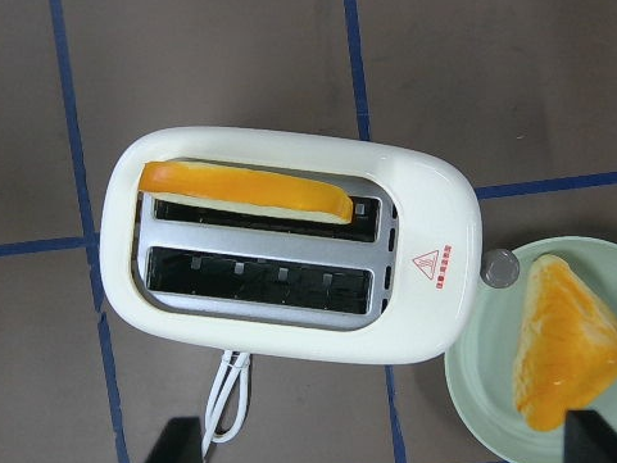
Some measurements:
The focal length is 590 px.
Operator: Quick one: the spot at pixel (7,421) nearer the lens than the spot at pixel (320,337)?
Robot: no
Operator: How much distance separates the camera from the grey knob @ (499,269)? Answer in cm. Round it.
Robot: 35cm
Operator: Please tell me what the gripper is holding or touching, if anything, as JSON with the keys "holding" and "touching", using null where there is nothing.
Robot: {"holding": null, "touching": null}
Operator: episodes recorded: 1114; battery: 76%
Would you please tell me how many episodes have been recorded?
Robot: So far, 1114 episodes have been recorded.
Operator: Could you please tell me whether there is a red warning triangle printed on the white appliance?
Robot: Yes, there is a red warning triangle printed on it.
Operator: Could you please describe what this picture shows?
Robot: A white two-slot toaster with a slice of bread resting over one slot sits on a brown tiled surface with blue lines, beside a pale green plate holding a triangular piece of bread.
